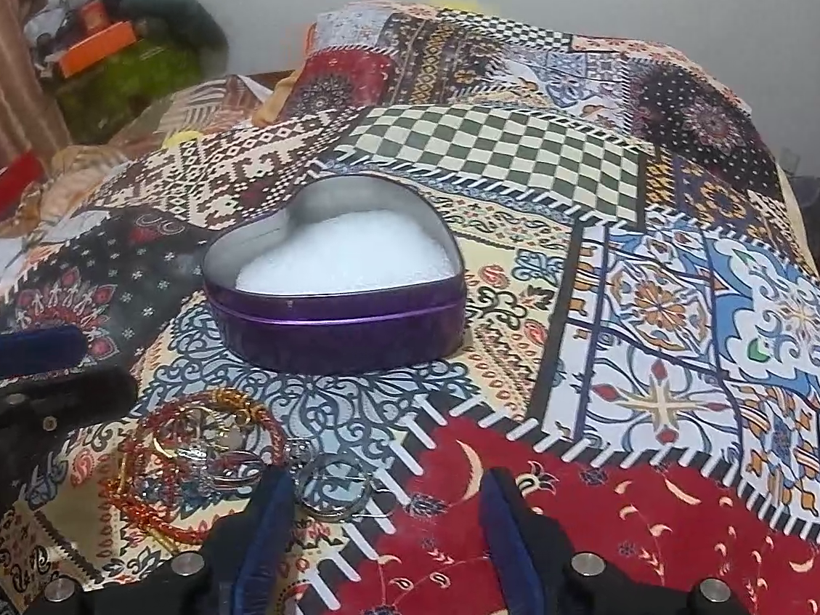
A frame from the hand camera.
The purple heart-shaped jewelry box at pixel (x=321, y=334) measures 3.7 inches across.
